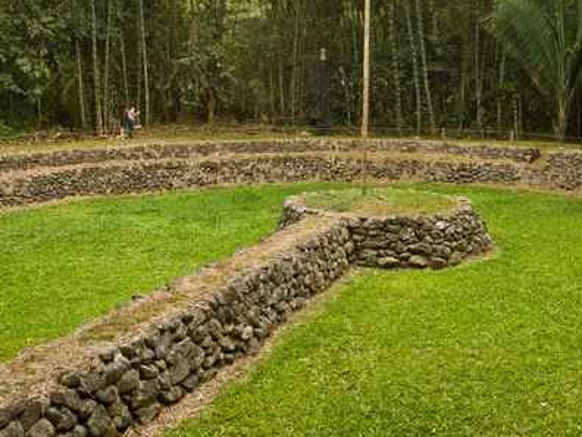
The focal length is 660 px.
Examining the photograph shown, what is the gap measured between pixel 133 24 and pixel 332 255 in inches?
630

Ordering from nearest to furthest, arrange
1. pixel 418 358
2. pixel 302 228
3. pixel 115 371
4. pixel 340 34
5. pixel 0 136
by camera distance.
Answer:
pixel 115 371
pixel 418 358
pixel 302 228
pixel 0 136
pixel 340 34

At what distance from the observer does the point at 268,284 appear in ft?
22.6

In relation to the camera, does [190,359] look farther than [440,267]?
No

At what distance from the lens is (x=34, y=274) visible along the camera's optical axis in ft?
29.2

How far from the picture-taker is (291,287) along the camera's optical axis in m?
7.38

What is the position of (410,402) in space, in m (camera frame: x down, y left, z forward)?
(1.43, -0.94, 5.09)

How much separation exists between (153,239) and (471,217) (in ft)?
16.8

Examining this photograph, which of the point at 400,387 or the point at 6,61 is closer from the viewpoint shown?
the point at 400,387

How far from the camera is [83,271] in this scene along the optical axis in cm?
900

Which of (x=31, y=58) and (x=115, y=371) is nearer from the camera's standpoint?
(x=115, y=371)

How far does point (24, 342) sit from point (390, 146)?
14.3 m

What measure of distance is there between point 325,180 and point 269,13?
8308 millimetres

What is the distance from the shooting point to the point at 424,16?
69.3 ft

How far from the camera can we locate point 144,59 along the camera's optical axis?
2027cm

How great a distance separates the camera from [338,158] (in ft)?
59.4

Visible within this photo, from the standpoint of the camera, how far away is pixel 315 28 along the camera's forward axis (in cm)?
2229

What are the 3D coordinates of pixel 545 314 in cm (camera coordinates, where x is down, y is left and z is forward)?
(102, -273, 691)

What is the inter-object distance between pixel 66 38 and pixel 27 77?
5.22 ft

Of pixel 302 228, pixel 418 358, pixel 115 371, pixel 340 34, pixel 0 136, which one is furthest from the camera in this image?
pixel 340 34

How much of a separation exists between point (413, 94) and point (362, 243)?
13.5m

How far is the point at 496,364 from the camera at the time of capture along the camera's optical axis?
5688 millimetres

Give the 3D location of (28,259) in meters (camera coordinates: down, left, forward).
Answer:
(0.59, 3.75, 9.61)
